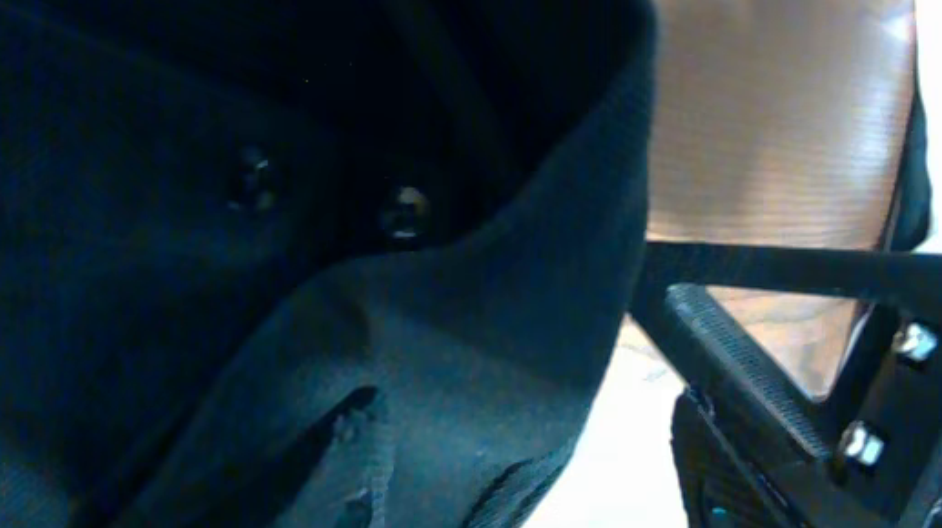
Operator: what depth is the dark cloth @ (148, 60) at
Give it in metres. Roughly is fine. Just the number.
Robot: 0.12
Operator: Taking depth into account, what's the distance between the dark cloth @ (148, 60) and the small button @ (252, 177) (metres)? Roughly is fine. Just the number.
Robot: 0.03
